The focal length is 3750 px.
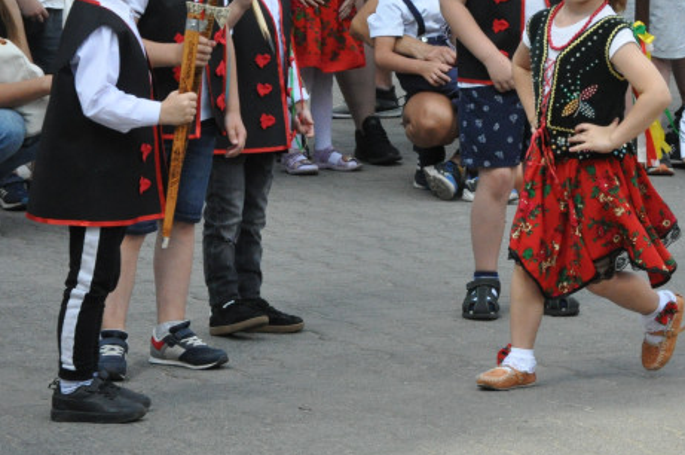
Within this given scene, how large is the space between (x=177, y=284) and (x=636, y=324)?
6.97 ft

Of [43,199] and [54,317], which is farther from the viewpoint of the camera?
[54,317]

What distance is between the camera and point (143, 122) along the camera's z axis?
11619 mm

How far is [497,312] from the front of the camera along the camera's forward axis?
14.7 meters

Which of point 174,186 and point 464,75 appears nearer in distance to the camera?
point 174,186

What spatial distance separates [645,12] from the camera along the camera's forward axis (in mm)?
18988

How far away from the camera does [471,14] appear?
14975 mm

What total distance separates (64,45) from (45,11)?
23.1ft

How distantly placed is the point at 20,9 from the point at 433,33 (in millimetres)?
2400

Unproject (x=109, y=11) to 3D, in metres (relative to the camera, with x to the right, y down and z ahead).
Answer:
(-0.73, -0.67, 11.72)

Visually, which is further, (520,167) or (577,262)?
(520,167)

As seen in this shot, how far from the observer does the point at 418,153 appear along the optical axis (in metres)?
20.6

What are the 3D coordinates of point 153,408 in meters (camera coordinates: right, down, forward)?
(-0.62, 0.59, 12.29)

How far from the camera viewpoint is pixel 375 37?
64.0 ft

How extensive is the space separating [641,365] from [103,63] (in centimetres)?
272

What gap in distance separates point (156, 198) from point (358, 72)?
8913 mm

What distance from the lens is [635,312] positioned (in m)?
14.6

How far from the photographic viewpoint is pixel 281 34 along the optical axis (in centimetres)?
1435

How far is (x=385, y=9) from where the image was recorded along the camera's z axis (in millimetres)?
19527

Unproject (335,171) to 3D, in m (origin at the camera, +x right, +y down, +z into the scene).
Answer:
(-0.04, -0.31, 20.71)

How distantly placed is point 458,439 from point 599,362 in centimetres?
208
